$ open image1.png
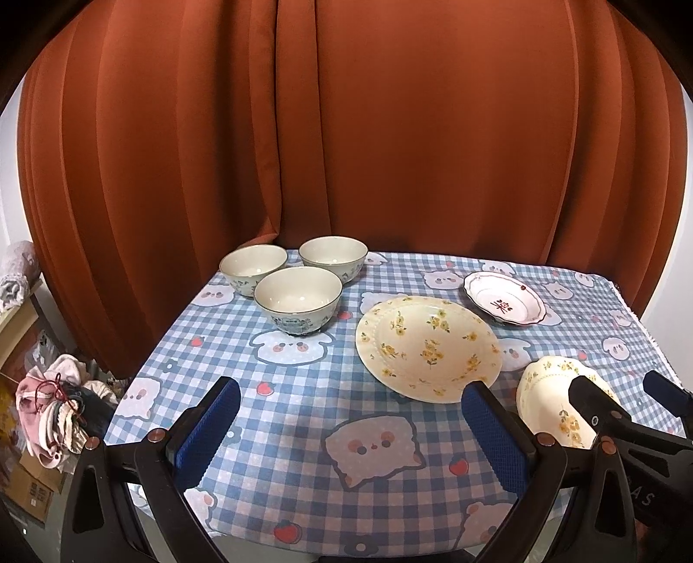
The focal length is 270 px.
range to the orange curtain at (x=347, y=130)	458 mm.
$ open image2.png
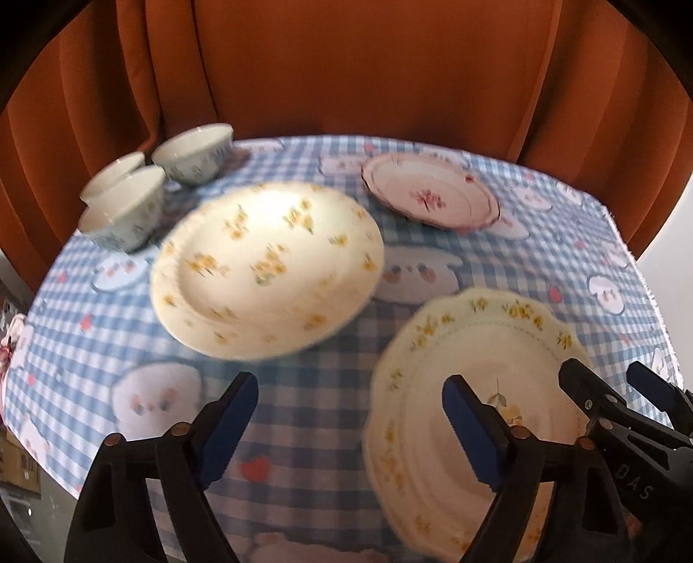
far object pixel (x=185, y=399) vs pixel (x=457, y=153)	Pixel (x=457, y=153).
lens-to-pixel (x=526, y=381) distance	182 mm.
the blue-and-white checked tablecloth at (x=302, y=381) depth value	184 mm.
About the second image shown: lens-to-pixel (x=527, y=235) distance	310 mm.
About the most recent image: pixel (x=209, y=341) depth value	158 mm.
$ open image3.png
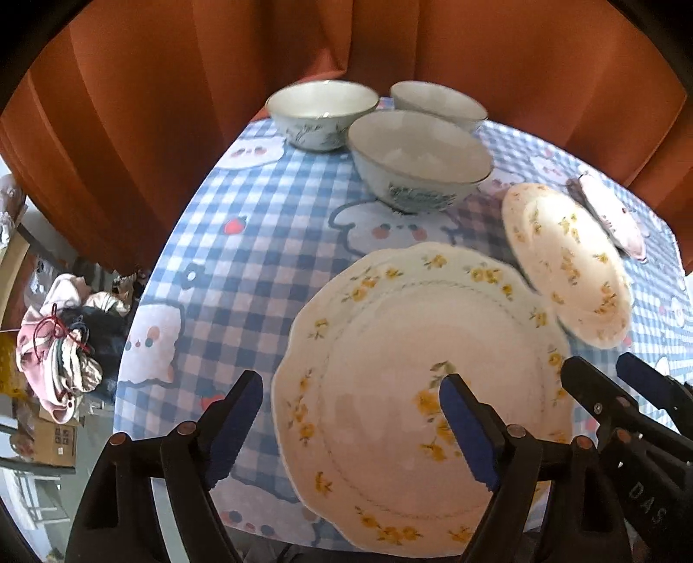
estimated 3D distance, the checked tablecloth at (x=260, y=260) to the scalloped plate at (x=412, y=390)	158 mm.
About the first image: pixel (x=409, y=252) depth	645 mm.
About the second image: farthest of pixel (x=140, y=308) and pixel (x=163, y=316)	Pixel (x=140, y=308).
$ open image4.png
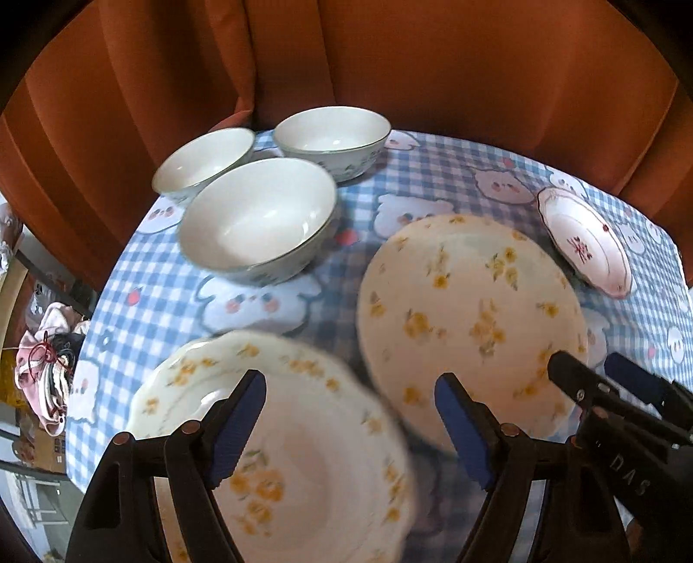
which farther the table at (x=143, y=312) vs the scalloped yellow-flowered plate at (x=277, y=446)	The table.
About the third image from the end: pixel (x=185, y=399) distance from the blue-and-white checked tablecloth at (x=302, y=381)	94 mm.
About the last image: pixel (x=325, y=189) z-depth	190 mm.
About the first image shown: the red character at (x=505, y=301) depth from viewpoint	473 mm.
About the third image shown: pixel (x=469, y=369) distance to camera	177 mm.
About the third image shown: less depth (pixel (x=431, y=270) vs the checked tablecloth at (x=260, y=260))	Pixel (x=431, y=270).
